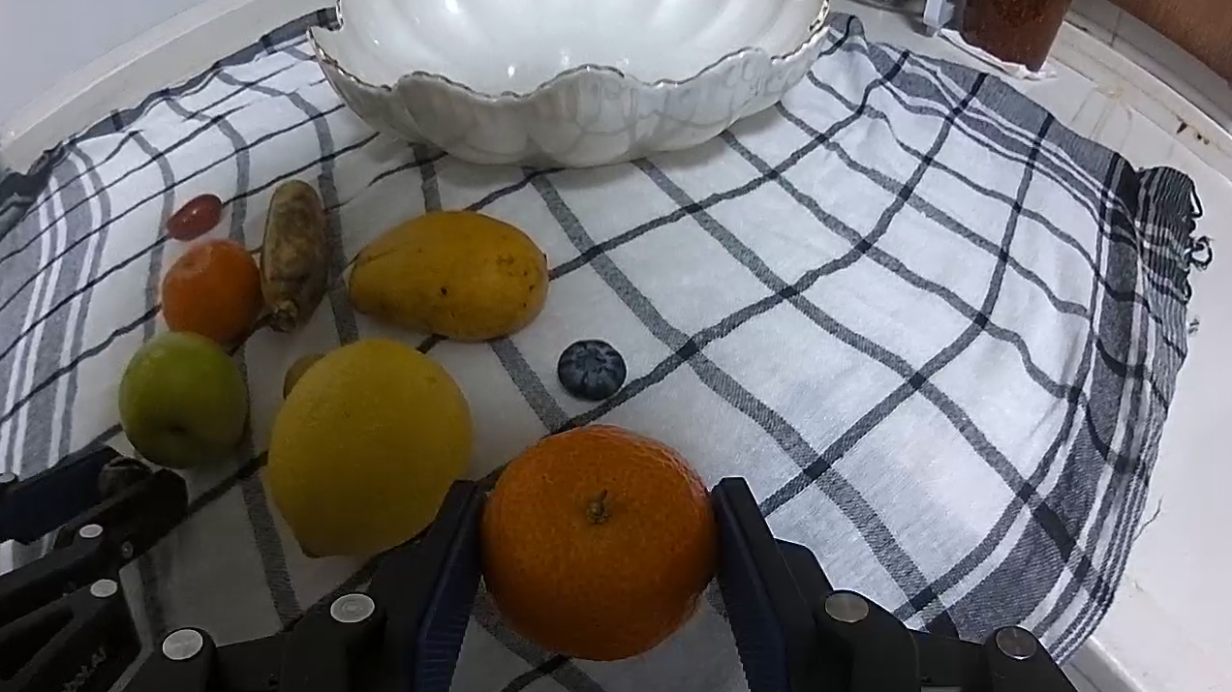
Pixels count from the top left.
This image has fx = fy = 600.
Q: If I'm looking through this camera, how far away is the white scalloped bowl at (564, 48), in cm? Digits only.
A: 37.4
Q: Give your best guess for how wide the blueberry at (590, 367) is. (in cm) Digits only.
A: 2.2
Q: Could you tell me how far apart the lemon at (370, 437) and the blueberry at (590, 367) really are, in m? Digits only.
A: 0.077
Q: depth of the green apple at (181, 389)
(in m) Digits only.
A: 0.156
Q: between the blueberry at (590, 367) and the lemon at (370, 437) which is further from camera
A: blueberry
